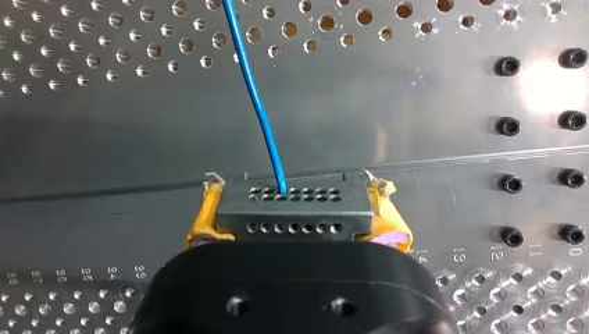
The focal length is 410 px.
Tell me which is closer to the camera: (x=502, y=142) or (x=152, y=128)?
(x=502, y=142)

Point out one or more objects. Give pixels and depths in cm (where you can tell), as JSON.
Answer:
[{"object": "bench", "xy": [104, 131], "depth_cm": 25.8}, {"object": "cable", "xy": [253, 98]}, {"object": "connector", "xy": [292, 203], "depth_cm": 11.4}]

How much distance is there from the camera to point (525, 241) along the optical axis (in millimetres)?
229

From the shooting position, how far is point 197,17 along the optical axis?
0.232 metres

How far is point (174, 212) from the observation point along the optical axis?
0.859 ft

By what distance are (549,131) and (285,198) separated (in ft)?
0.551

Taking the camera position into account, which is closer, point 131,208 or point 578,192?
point 578,192

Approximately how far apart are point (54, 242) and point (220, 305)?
25.8cm

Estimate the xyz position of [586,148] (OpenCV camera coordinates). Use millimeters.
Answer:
(150, -12, 213)

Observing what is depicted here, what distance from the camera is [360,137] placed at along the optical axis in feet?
0.760

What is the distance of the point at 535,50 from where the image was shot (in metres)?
0.207

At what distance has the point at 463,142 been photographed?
0.223 meters

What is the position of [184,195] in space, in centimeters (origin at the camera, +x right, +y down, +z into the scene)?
(-6.8, 1.4, 25.8)

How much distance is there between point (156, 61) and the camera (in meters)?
0.242

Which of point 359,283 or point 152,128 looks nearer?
point 359,283

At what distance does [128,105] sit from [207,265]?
0.199 metres

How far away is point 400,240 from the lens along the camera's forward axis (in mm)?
114

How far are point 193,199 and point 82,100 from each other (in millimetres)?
91
